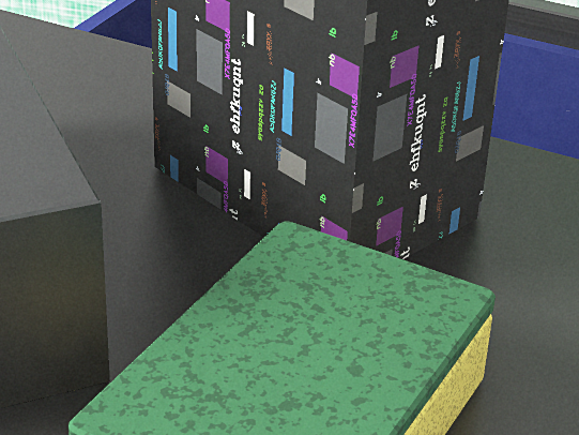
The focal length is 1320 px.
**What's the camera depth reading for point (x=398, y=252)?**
40.8cm

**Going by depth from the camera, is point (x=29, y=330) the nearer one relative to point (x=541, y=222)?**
yep

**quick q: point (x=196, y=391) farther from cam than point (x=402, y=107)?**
nope

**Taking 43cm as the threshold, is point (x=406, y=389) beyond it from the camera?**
nope

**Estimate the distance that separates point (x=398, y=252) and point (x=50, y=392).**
11.8cm

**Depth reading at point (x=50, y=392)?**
35.2cm

